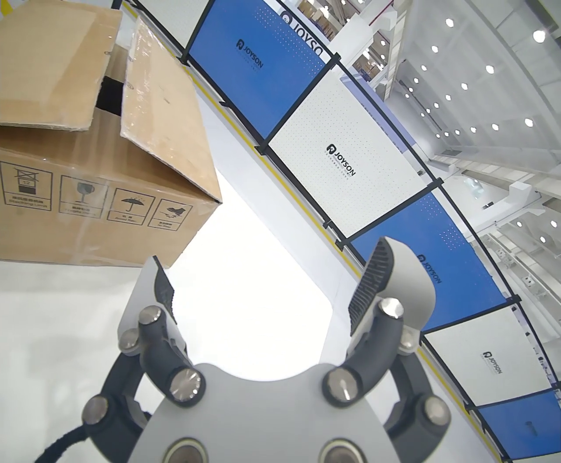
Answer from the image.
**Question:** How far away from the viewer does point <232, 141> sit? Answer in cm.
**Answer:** 217.3 centimeters.

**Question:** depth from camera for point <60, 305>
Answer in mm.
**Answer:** 242 millimeters.

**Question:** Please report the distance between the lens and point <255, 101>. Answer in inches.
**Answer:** 92.9 inches.

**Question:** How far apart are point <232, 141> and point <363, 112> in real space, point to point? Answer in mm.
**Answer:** 1346 millimeters.

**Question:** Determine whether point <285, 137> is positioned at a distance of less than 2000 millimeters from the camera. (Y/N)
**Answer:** N.

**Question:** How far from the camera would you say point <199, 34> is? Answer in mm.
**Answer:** 2224 millimeters.

